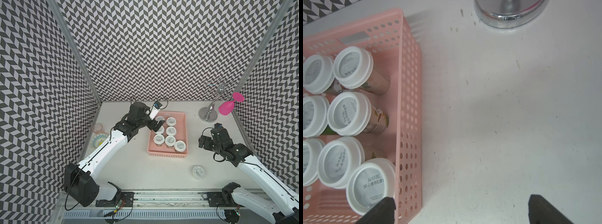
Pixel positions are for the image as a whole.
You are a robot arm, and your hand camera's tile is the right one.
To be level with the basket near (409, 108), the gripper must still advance 6.4 in.
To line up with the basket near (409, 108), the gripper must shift left.
